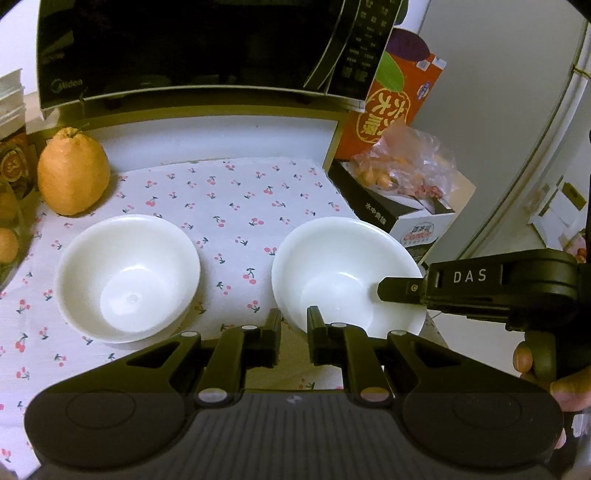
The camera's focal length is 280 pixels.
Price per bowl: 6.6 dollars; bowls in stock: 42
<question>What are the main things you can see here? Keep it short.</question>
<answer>Two white bowls, an orange fruit, a microwave, boxes, a plastic bag and a patterned tablecloth</answer>
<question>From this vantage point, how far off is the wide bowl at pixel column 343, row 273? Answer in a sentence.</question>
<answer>From where the picture was taken, the wide bowl at pixel column 343, row 273 is about 216 mm away.</answer>
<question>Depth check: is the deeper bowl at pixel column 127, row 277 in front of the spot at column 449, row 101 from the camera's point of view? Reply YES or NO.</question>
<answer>YES</answer>
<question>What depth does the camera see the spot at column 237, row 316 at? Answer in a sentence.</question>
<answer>The camera depth at the spot at column 237, row 316 is 217 mm.</answer>
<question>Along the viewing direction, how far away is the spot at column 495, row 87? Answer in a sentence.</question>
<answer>Seen from the camera, the spot at column 495, row 87 lies at a depth of 421 mm.</answer>
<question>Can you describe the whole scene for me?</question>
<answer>A black gripper reaches toward a table covered with a white cloth that has a small red and blue print, where two white bowls sit side by side. An orange fruit is on the left, a black microwave is at the back, and there are boxes and a clear plastic bag on the right. Part of a person's hand shows at the right edge, near a black device.</answer>
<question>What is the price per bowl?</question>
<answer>6.6 dollars</answer>
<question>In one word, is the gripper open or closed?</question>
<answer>Open</answer>
